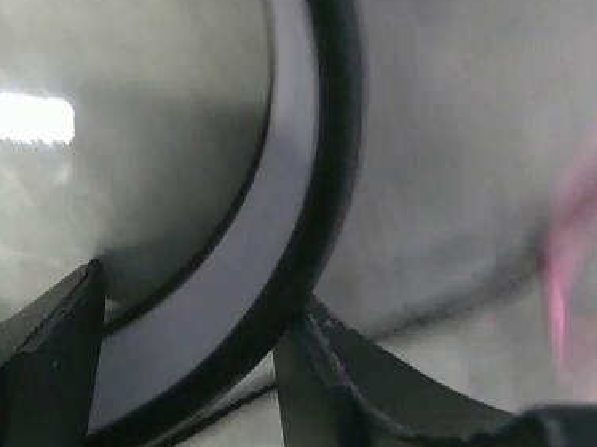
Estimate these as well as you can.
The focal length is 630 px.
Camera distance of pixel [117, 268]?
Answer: 5.7 in.
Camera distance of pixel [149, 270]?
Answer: 5.8 in.
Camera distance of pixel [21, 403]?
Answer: 3.3 in.
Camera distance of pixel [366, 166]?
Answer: 5.6 in.
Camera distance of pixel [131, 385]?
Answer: 5.3 in.
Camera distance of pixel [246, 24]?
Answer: 4.9 in.
